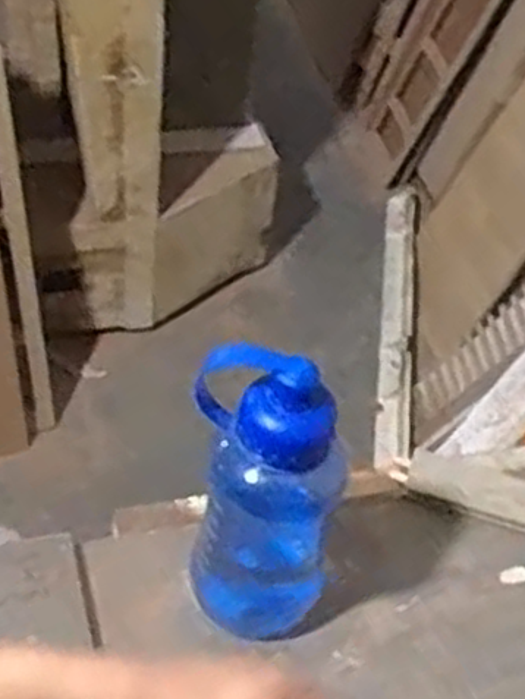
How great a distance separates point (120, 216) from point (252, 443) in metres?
1.37

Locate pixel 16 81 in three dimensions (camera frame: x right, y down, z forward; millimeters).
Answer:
(-461, -498, 1914)

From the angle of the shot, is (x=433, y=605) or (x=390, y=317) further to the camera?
(x=390, y=317)

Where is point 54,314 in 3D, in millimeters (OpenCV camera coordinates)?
(-424, -70, 2042)

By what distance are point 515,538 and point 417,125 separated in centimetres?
191.3

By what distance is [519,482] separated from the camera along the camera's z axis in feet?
3.09

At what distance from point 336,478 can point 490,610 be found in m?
0.22

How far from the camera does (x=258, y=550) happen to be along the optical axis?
0.76 meters

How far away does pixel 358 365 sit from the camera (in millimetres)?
2261

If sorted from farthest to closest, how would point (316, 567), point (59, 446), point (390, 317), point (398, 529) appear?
1. point (390, 317)
2. point (59, 446)
3. point (398, 529)
4. point (316, 567)

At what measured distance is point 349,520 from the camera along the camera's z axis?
34.96 inches

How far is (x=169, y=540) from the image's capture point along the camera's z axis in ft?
2.81

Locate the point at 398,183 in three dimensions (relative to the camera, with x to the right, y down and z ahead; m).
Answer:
(0.354, -0.429, 2.691)

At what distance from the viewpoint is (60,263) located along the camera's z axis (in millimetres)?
1984

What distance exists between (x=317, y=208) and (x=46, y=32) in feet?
3.29

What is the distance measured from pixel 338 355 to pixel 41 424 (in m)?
0.68

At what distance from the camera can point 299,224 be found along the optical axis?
2.67 m

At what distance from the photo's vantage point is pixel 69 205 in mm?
1909

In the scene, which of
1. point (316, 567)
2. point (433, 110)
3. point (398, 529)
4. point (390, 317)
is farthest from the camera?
point (433, 110)

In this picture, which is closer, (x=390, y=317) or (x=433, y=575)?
(x=433, y=575)

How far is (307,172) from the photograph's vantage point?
2685mm

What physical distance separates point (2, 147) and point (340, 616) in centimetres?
115.4

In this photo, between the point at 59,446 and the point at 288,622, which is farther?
the point at 59,446
